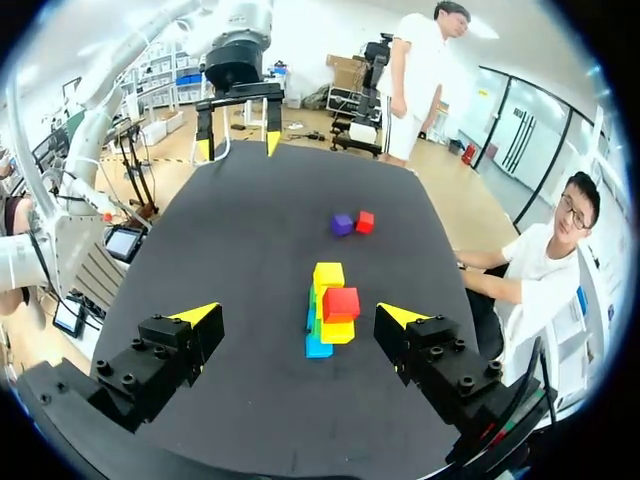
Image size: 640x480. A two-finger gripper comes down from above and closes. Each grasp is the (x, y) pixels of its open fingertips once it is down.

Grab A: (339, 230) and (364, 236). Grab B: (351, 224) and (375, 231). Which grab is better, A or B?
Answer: B

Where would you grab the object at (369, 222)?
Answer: [[351, 221], [374, 226]]

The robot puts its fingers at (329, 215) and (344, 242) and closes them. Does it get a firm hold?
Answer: Yes

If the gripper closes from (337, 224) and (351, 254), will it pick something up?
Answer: No

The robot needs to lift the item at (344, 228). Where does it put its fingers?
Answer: [[325, 221], [355, 232]]

